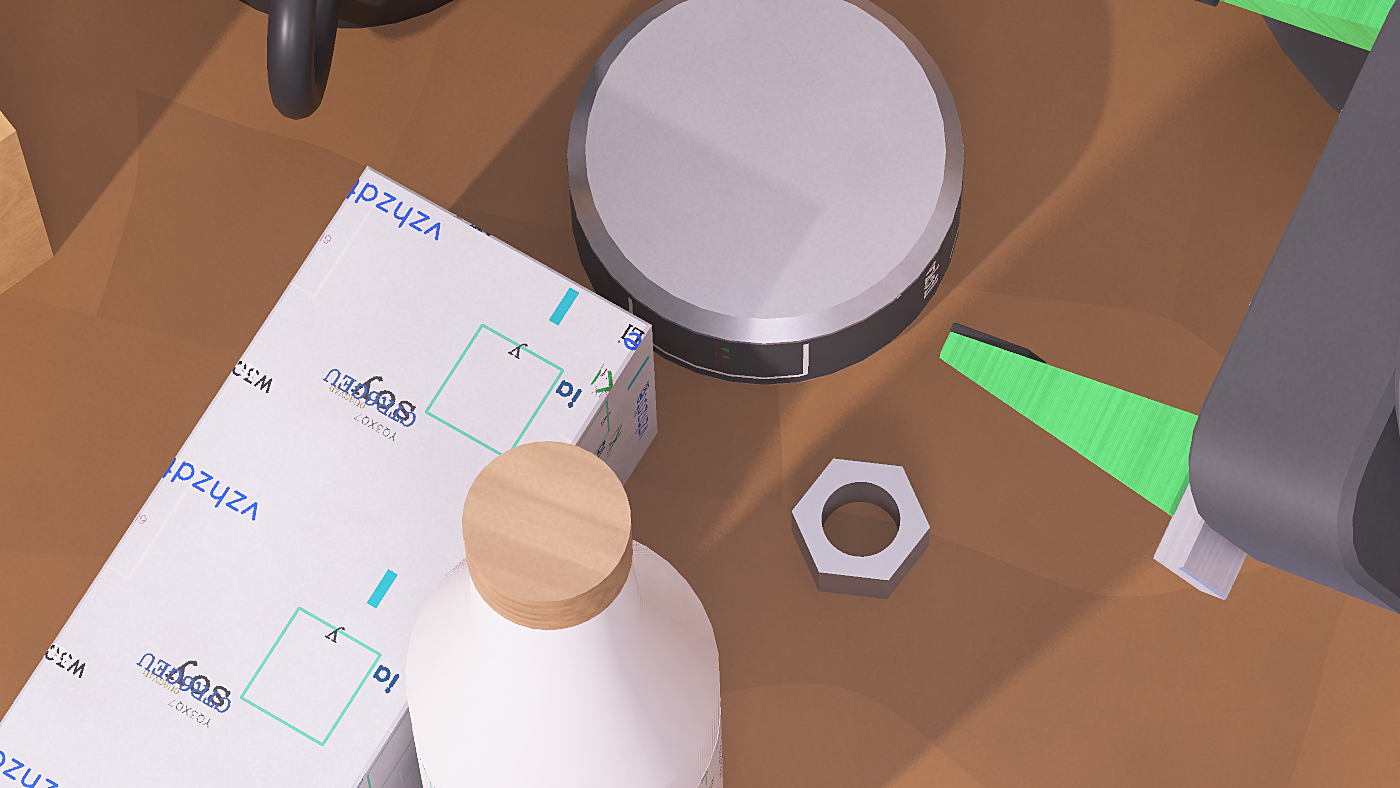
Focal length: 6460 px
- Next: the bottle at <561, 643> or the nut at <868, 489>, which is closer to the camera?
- The bottle
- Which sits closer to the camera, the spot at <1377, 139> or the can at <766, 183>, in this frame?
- The spot at <1377, 139>
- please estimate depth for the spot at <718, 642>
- 138 cm
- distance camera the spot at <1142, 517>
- 139 cm
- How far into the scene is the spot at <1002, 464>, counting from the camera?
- 139 cm
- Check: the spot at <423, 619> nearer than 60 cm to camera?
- No
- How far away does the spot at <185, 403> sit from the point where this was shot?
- 140 cm
